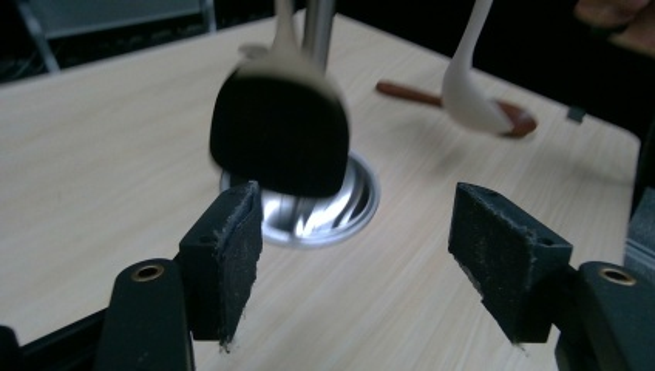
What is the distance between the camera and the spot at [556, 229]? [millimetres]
322 millimetres
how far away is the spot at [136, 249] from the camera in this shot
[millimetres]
250 millimetres
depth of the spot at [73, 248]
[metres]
0.244 metres
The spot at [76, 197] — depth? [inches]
10.9 inches
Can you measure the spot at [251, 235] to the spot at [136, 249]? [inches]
8.1 inches
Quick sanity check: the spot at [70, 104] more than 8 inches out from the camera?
yes
